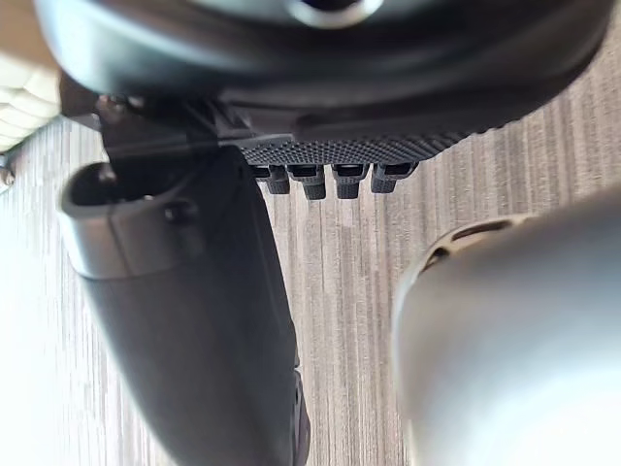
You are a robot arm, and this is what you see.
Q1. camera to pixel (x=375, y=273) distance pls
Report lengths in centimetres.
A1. 64cm

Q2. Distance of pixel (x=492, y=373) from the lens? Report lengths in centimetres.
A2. 9cm

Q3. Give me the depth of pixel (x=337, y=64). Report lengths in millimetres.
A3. 44mm

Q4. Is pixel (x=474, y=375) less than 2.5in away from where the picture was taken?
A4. Nope

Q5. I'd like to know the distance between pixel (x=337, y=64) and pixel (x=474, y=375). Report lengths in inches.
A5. 4in

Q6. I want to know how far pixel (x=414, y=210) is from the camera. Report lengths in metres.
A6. 0.60m

